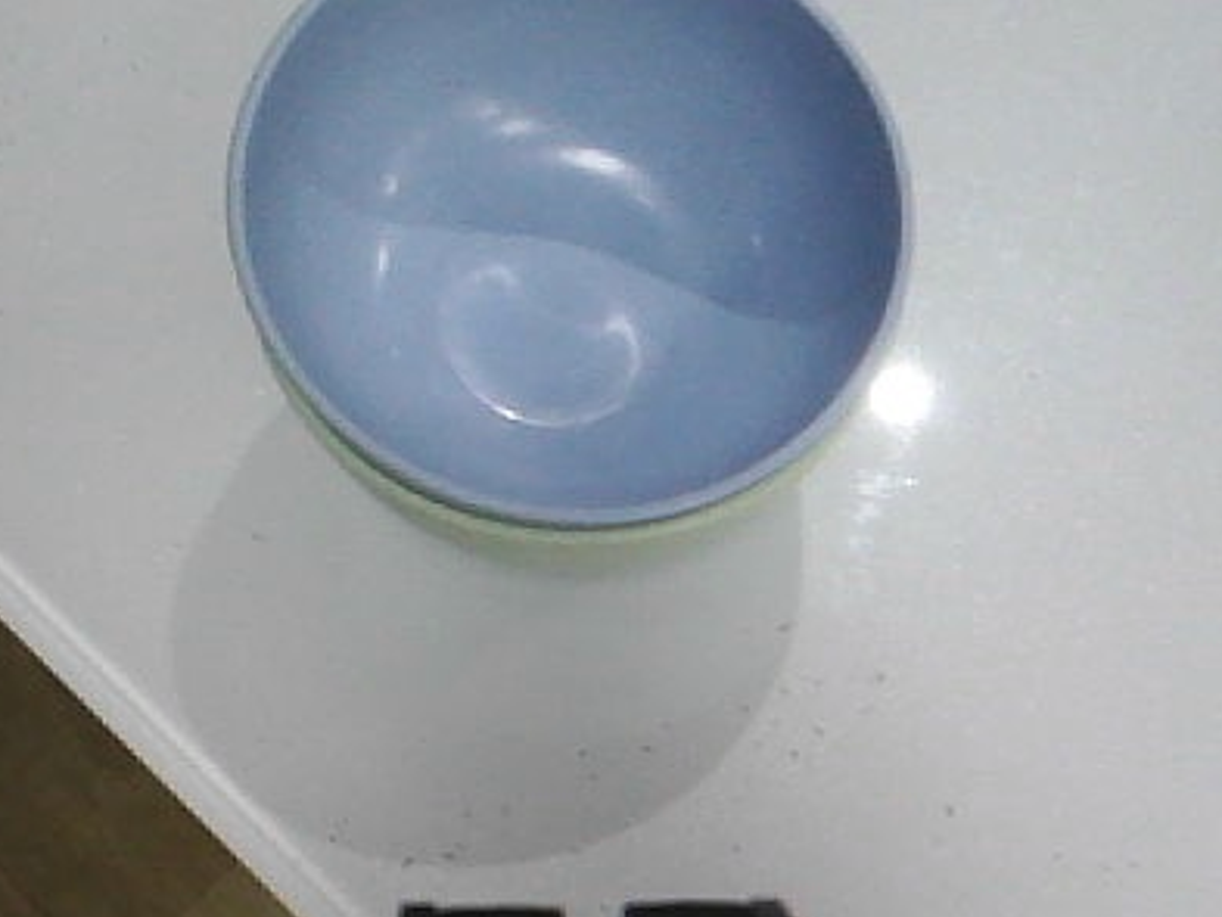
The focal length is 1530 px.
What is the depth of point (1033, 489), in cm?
37.3
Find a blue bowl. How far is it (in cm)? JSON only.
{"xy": [570, 206], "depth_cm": 36.9}
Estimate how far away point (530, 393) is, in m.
0.365
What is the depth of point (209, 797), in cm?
33.6
